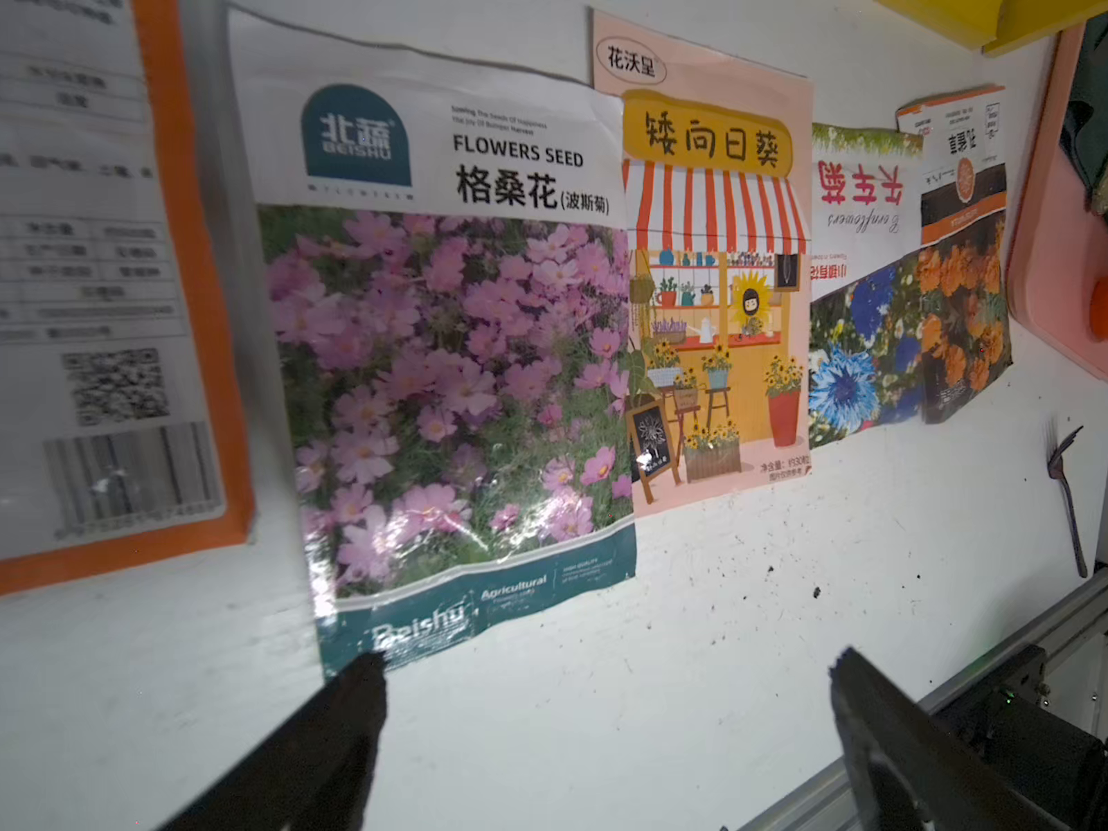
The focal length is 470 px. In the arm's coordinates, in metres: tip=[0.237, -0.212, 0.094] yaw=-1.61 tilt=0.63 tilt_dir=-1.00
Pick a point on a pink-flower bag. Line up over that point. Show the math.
Pink-flower bag: pixel (449, 375)
Where the gripper would land: (494, 537)
Offset right in the image ≈ -0.013 m
Offset up in the image ≈ 0.054 m
Image right, in the arm's axes = (cos(yaw), sin(yaw)) = (cos(-1.61), sin(-1.61)) = (-0.039, -0.999)
Image up, in the arm's axes = (-sin(yaw), cos(yaw)) = (0.999, -0.039)
Move = offset right × image right + offset up × image up = -0.013 × (-0.039, -0.999) + 0.054 × (0.999, -0.039) = (0.054, 0.011) m
Target = tip + move = (0.237, -0.212) + (0.054, 0.011) = (0.291, -0.201) m
Distance to move = √(0.054² + 0.011²) = 0.055 m
Lined up to begin with (within 0.02 m)? 0.055 ≥ 0.02, so no
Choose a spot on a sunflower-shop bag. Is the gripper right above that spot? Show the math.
Sunflower-shop bag: pixel (715, 289)
Where the gripper would land: (494, 537)
Offset right in the image ≈ 0.096 m
Offset up in the image ≈ 0.084 m
Image right, in the arm's axes = (cos(yaw), sin(yaw)) = (cos(-1.61), sin(-1.61)) = (-0.039, -0.999)
Image up, in the arm's axes = (-sin(yaw), cos(yaw)) = (0.999, -0.039)
Move = offset right × image right + offset up × image up = 0.096 × (-0.039, -0.999) + 0.084 × (0.999, -0.039) = (0.080, -0.099) m
Target = tip + move = (0.237, -0.212) + (0.080, -0.099) = (0.317, -0.311) m
Distance to move = √(0.080² + (-0.099)²) = 0.127 m
Lined up (within 0.02 m)? 0.127 ≥ 0.02, so no
